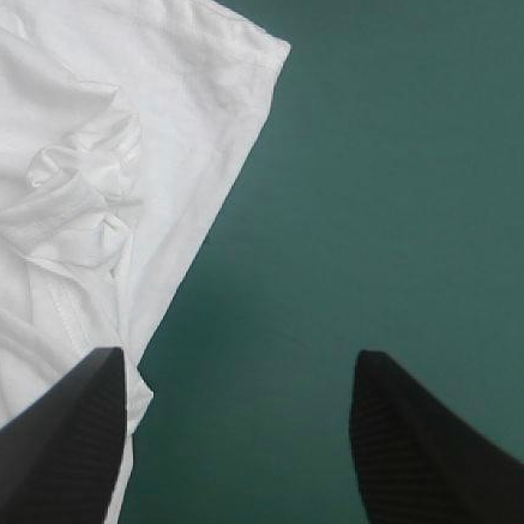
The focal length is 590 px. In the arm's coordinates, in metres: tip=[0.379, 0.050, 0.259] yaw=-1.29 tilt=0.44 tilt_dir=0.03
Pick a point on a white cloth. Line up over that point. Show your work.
White cloth: at (36, 200)
Going straight down, the gripper lands at: (193, 321)
Error right in the image ≈ -0.069 m
Error up in the image ≈ 0.053 m
Image right, in the arm's axes = (cos(yaw), sin(yaw)) = (cos(-1.29), sin(-1.29)) = (0.277, -0.961)
Image up, in the arm's axes = (-sin(yaw), cos(yaw)) = (0.961, 0.277)
Move = error right · image right + error up · image up = -0.069 · (0.277, -0.961) + 0.053 · (0.961, 0.277) = (0.032, 0.081) m
New position = tip + move = (0.379, 0.050) + (0.032, 0.081) = (0.411, 0.131) m
Length of the move = √(0.032² + 0.081²) = 0.087 m
Lined up before moving (within 0.02 m)? 0.087 ≥ 0.02, so no
